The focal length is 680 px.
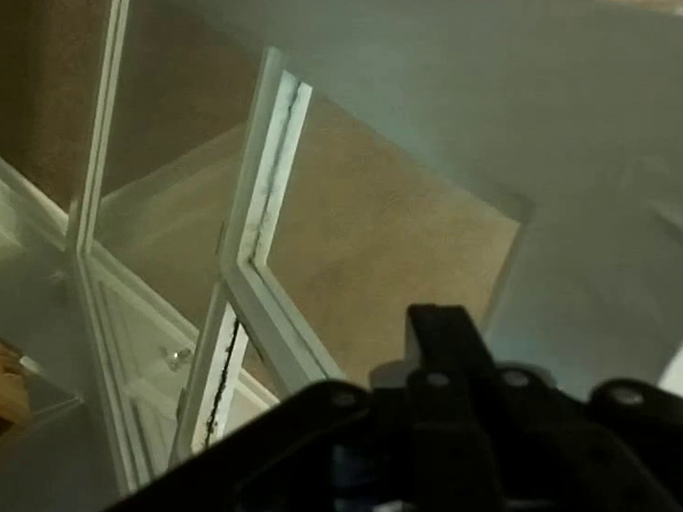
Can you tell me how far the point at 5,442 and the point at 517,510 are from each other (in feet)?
1.94

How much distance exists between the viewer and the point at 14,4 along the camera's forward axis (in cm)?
85.0

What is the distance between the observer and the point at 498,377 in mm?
130

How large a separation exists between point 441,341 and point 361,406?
3.4 cm

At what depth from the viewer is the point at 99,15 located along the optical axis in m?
0.90

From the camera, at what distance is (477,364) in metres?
0.14

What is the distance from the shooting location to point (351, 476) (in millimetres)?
122

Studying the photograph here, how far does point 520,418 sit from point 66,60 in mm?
930

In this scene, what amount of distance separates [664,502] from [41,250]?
3.053 ft

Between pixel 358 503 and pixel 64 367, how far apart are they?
2.295ft

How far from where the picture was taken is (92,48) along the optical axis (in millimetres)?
909

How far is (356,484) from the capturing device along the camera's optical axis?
0.404 feet

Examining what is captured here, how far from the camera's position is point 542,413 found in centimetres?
11.7

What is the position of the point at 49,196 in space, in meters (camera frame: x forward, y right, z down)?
(0.970, -0.424, -0.087)

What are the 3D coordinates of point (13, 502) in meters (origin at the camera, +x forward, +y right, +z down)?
(0.572, -0.282, 0.212)

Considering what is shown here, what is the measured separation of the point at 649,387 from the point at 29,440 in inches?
25.50

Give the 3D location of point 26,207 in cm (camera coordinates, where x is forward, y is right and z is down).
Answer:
(91.4, -43.1, -6.7)

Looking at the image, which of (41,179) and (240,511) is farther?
(41,179)

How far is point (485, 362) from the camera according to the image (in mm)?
139
